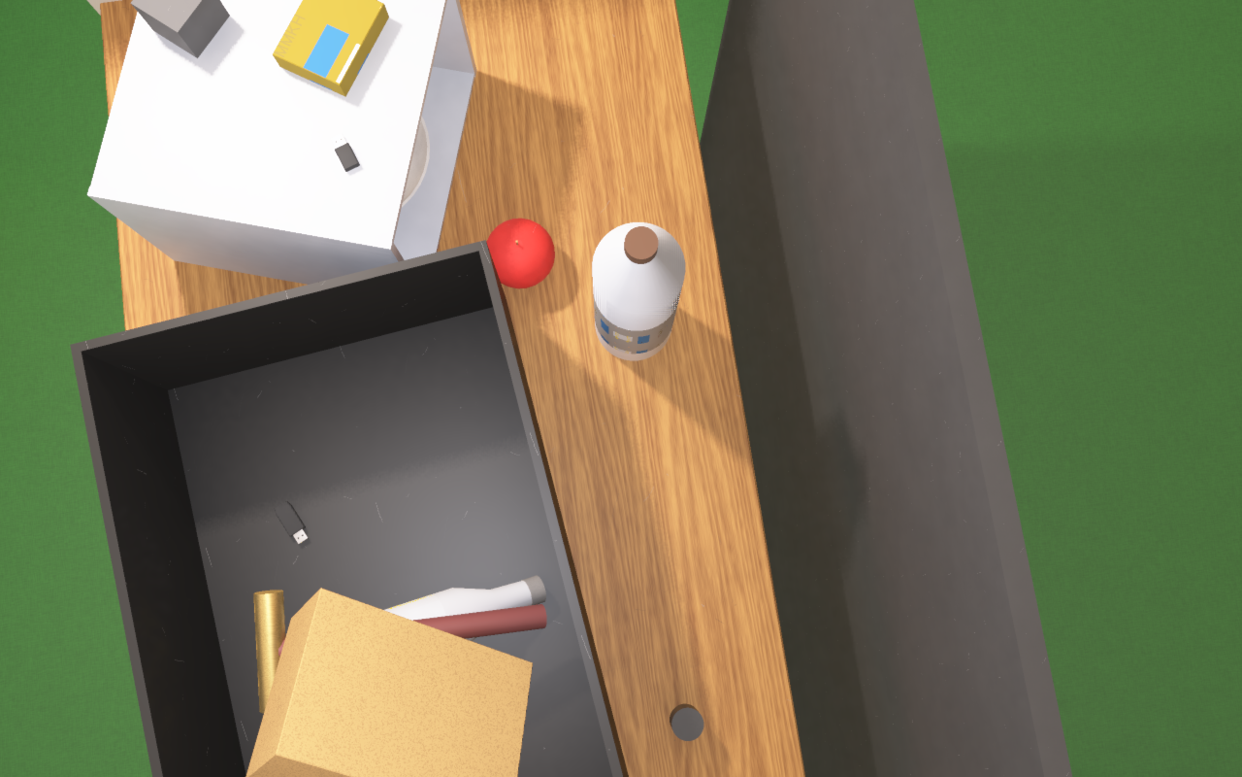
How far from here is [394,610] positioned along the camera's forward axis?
3.833ft

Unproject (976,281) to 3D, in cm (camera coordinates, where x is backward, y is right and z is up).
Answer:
(-224.0, 68.7, 20.7)

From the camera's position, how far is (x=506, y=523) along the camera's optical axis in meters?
1.277

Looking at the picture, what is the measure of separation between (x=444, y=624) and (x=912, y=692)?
47.3cm

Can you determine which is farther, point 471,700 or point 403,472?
point 403,472

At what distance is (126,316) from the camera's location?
1315mm

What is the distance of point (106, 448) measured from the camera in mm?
1085

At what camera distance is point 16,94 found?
2282 millimetres

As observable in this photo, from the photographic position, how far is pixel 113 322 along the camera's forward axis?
2207 mm

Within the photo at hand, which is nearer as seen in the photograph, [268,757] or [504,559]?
[268,757]

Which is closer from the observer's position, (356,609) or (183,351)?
(356,609)

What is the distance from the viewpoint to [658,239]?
105.4 centimetres

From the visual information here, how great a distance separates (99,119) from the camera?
2.275m

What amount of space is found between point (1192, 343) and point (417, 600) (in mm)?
1693

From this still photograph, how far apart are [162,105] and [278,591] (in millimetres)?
482

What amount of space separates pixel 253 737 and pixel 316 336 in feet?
1.418

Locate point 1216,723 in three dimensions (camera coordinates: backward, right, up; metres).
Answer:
(-2.104, 1.080, -0.606)
